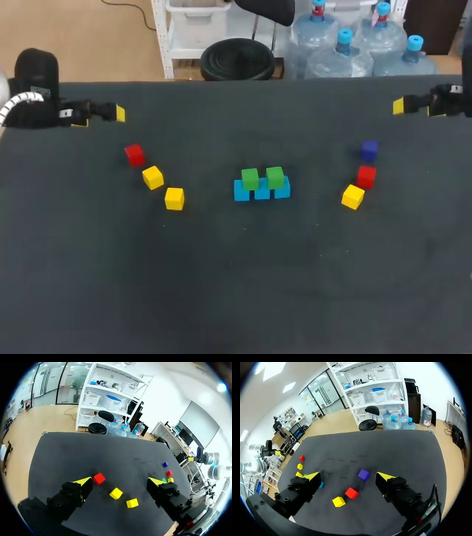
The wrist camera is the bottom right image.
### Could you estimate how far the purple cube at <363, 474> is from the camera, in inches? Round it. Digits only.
10

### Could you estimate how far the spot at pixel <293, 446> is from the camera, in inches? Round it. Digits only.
82

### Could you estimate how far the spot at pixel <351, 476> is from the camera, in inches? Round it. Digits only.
12

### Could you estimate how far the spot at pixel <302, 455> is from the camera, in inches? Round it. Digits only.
22

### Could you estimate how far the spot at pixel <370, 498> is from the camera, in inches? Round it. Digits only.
8

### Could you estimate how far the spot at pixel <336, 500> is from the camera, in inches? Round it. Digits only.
8

